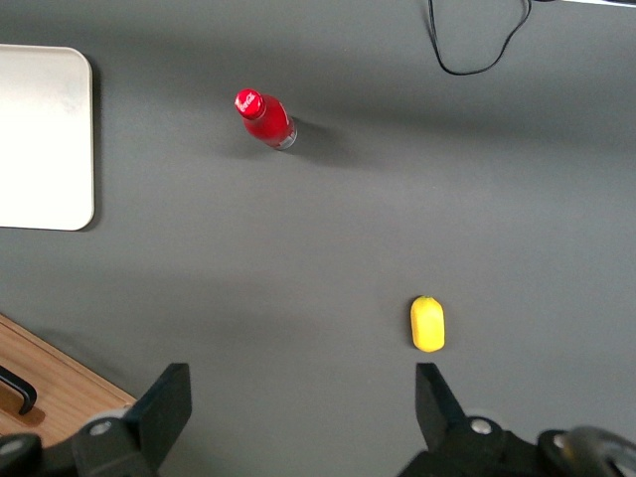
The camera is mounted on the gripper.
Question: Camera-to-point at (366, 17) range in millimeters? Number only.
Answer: 540

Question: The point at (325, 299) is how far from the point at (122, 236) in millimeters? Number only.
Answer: 316

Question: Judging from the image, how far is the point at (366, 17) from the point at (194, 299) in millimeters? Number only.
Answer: 474

